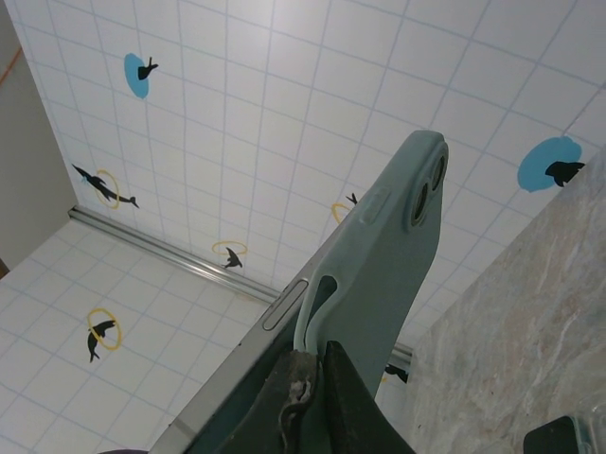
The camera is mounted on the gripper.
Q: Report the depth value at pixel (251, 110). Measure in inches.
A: Approximately 23.7 in
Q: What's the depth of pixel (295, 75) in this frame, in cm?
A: Approximately 53.4 cm
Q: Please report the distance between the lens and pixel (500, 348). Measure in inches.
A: Approximately 18.8 in
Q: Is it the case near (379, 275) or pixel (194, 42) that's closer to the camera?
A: The case near (379, 275)
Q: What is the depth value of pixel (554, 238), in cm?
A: Approximately 45.5 cm
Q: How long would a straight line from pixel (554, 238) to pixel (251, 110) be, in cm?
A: Approximately 47.0 cm
